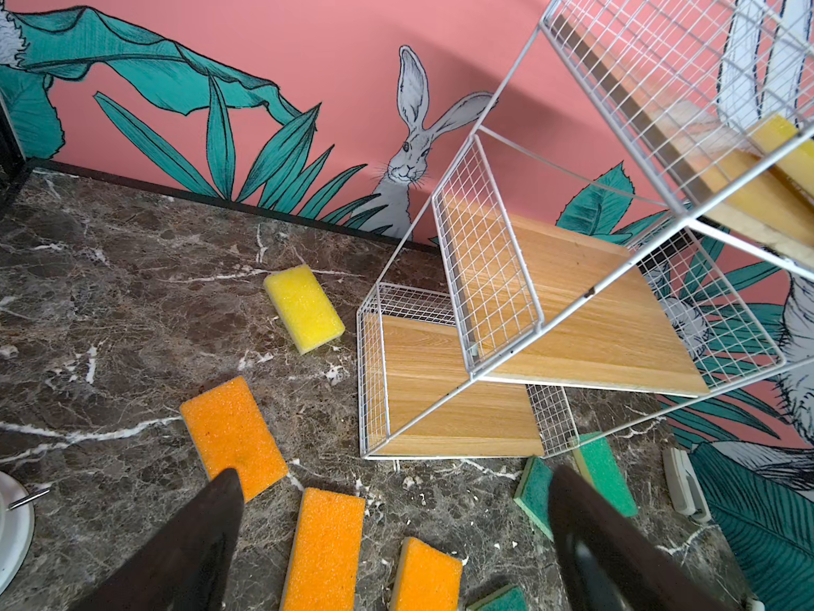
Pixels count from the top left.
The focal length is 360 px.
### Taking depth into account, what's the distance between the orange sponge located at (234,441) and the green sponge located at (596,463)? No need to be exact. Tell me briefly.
About 54 cm, straight-line.

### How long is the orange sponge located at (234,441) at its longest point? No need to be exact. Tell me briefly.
Around 11 cm, longest side.

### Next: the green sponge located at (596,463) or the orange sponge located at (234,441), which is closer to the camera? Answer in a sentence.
That would be the orange sponge.

